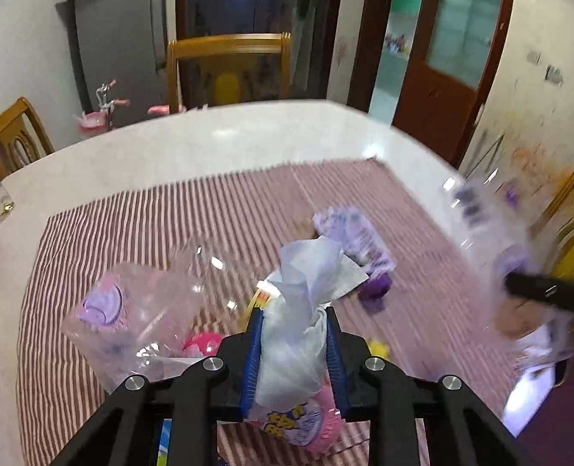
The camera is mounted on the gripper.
<question>Estimate how far from the lens the spot at (406,355) is. I need it in centimetres. No need to be exact. Don't use digits.</question>
<answer>Twenty-one centimetres</answer>
<question>Say which is nearer to the lens: the pink bottle near (306,423) or the spot at (267,210).</question>
<answer>The pink bottle near (306,423)</answer>
<question>What depth does the camera see the striped cloth near (166,224) at? I need it in centimetres. No need to be exact. Don't use digits.</question>
<answer>Thirty-one centimetres</answer>
